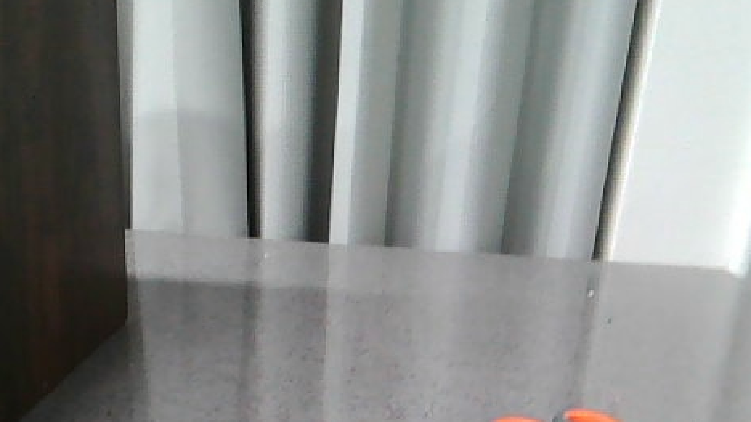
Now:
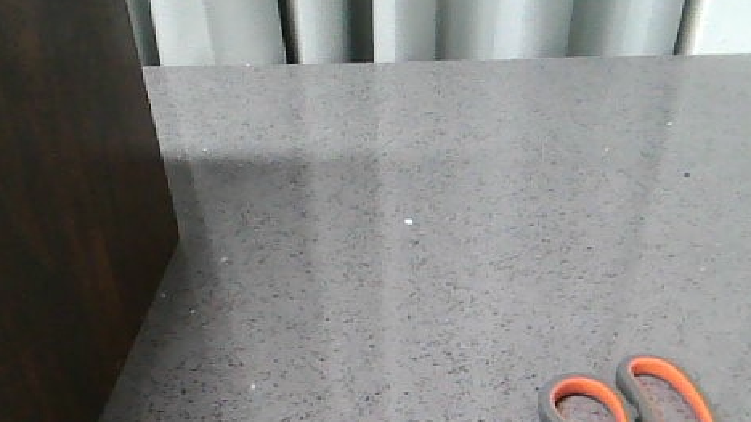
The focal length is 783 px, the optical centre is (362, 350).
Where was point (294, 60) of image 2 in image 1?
[256, 237]
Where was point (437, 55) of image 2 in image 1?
[385, 244]
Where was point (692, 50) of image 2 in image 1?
[608, 257]
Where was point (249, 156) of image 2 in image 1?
[206, 282]
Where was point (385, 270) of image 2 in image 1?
[329, 353]
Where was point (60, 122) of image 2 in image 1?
[44, 115]
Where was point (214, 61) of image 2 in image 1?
[182, 231]
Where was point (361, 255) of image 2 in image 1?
[306, 343]
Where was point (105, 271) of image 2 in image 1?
[53, 281]
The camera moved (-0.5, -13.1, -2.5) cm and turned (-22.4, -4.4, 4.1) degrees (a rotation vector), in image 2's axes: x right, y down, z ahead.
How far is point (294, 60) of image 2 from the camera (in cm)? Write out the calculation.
Match in image 1: (256, 237)
Lens distortion: small
With the camera's turn undone = (256, 237) rotated by (22.4, 4.4, -4.1) degrees = (285, -103)
Shift in y = -103 - 60 = -163 px
Pixels from centre = -103 - 350 = -453 px
Depth = (focal length * move down - pixels from centre * move ahead) / shift = (783 * (-13.1) - (-453) * (-2.5)) / (-163) = (-10257.3 - 1132.5) / (-163) = -11389.8 / (-163) = 69.9 cm
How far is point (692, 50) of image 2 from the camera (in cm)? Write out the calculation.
Match in image 1: (608, 257)
Lens distortion: small
With the camera's turn undone = (608, 257) rotated by (22.4, 4.4, -4.1) degrees = (697, -120)
Shift in y = -120 - 50 = -170 px
Pixels from centre = -120 - 350 = -470 px
Depth = (focal length * move down - pixels from centre * move ahead) / shift = (783 * (-13.1) - (-470) * (-2.5)) / (-170) = (-10257.3 - 1175) / (-170) = -11432.3 / (-170) = 67.2 cm
